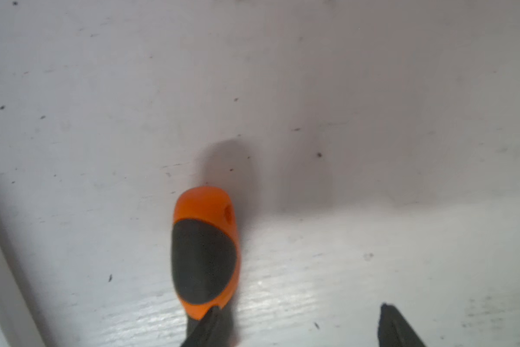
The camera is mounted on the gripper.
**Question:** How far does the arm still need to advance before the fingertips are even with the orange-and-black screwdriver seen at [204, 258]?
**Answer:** 1.6 cm

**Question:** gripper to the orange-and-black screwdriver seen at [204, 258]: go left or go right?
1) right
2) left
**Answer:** 2

